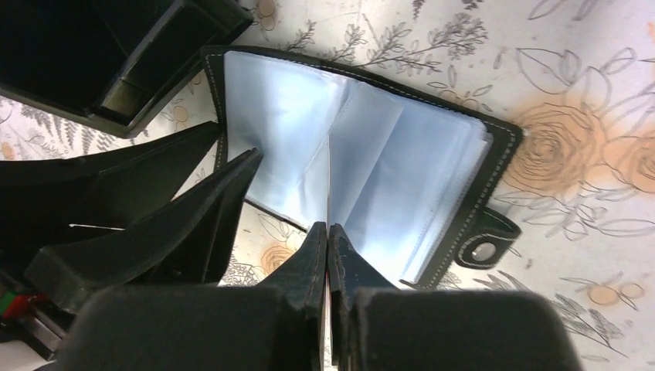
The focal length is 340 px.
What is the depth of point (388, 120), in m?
0.17
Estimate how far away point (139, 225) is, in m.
0.13
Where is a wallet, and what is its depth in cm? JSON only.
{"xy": [385, 161], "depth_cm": 17.3}
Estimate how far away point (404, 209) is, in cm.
17.8
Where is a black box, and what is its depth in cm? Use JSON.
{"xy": [101, 56], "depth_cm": 20.5}
